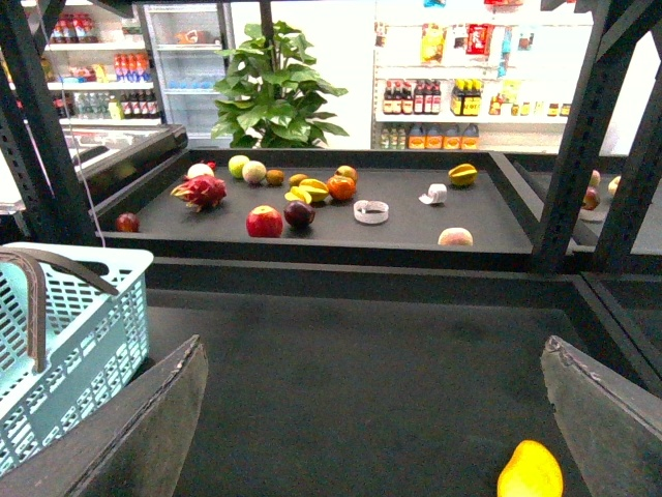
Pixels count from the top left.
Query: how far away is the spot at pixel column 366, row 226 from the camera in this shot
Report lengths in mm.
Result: about 1111 millimeters
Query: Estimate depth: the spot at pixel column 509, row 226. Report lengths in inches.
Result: about 43 inches
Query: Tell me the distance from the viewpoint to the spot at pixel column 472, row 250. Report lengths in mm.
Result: about 866 millimeters
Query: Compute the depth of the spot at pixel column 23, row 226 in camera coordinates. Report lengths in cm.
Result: about 89 centimeters
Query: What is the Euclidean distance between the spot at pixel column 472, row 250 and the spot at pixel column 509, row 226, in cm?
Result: about 30 centimeters
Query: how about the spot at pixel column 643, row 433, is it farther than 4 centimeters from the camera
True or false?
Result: true
